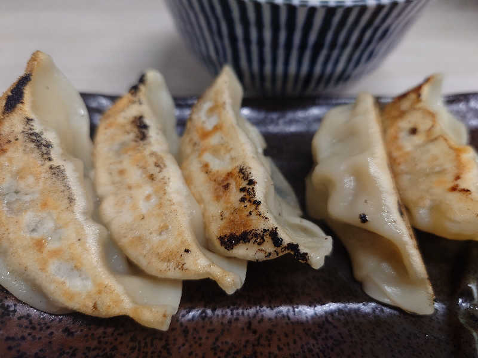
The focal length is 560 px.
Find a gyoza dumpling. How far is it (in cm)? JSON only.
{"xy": [153, 190], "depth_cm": 18.5}
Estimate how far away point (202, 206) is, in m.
0.19
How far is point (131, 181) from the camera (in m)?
0.19
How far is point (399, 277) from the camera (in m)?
0.20
